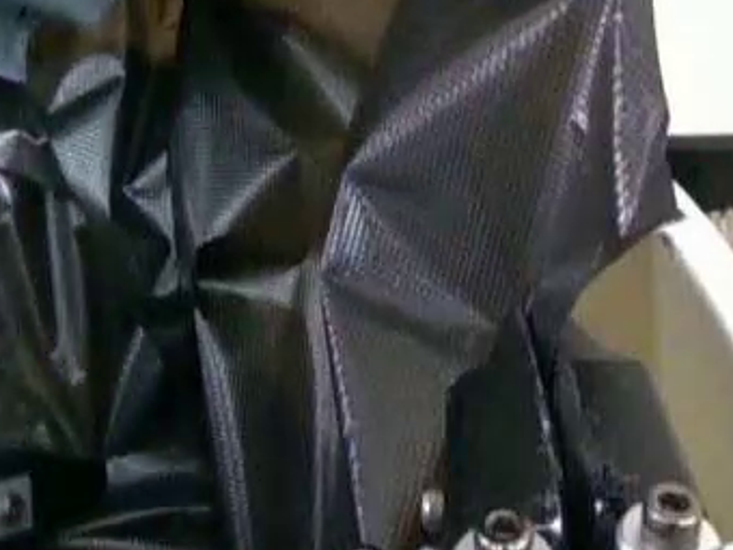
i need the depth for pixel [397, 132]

0.136 m or so.

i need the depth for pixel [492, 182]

0.131 m or so.

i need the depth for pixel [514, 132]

0.130 m or so.

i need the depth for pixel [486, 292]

0.131 m or so.

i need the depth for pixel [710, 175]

0.450 m or so.

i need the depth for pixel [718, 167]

0.444 m or so.

